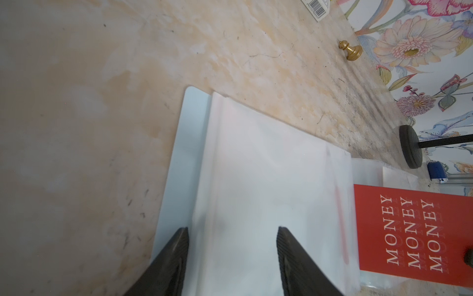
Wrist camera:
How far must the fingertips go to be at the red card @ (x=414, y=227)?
Close to 214 millimeters.
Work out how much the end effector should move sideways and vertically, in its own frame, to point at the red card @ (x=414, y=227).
You'd move 195 millimeters right and 68 millimeters down.
